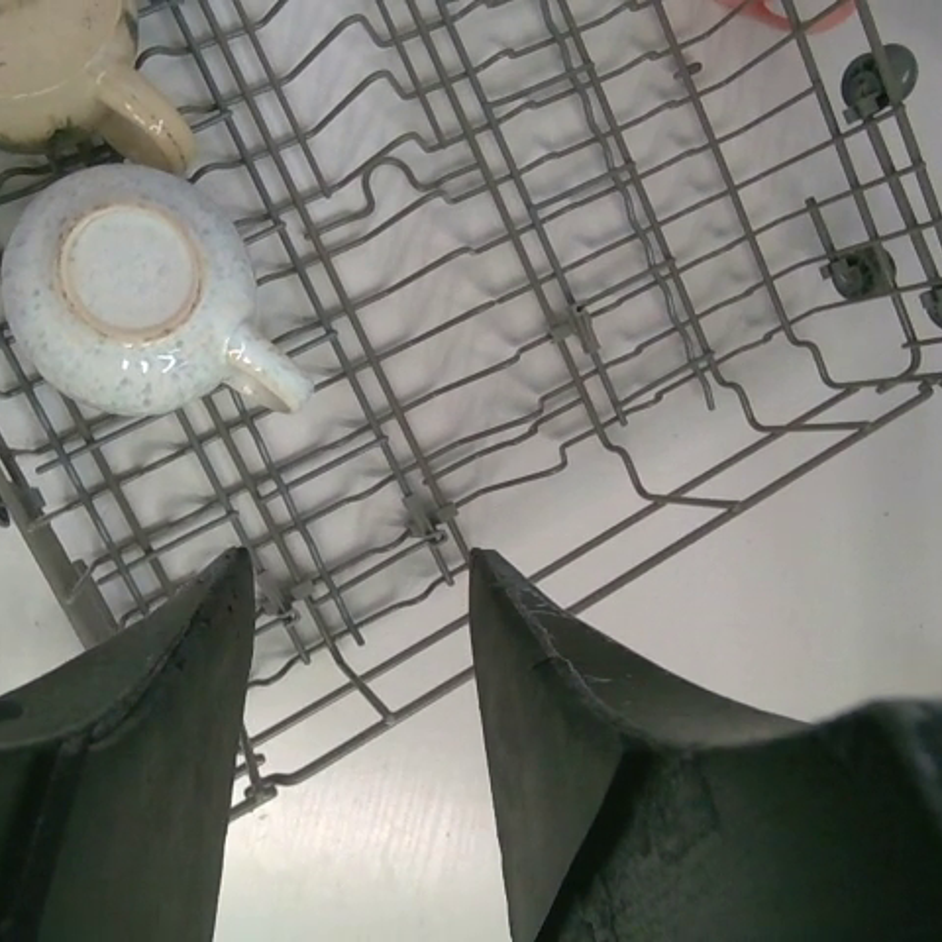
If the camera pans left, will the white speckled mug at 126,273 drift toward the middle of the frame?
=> Yes
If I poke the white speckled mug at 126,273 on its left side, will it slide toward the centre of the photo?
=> Yes
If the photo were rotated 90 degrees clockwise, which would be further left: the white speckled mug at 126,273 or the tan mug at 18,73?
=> The white speckled mug
